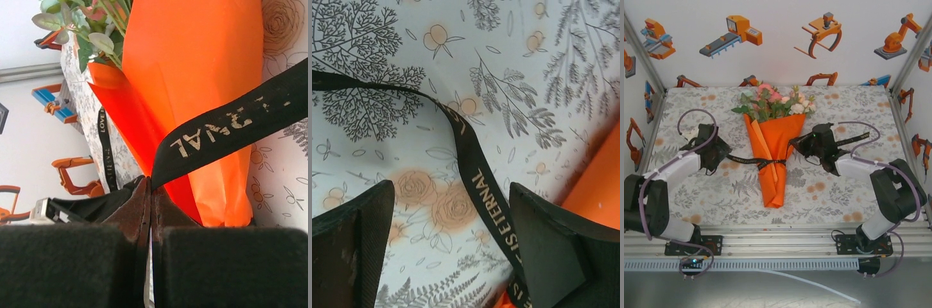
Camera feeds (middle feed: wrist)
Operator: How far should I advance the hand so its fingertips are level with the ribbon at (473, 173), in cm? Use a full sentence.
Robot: Counting only the direction the gripper points, the ribbon at (473, 173) is ahead of the jaw tips by 2.7 cm.
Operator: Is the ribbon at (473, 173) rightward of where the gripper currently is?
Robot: yes
